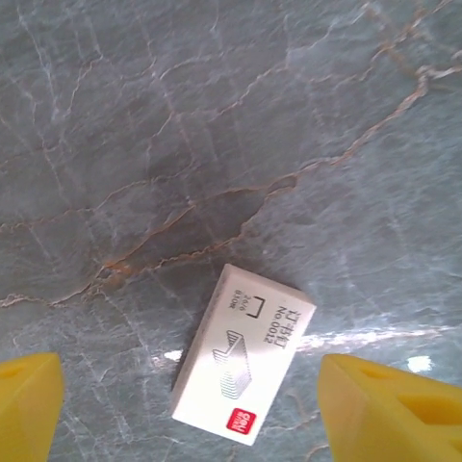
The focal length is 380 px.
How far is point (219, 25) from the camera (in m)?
0.124
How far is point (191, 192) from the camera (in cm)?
13.2
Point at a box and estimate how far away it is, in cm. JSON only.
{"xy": [257, 318], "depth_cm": 12.3}
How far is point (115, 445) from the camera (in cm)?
14.5
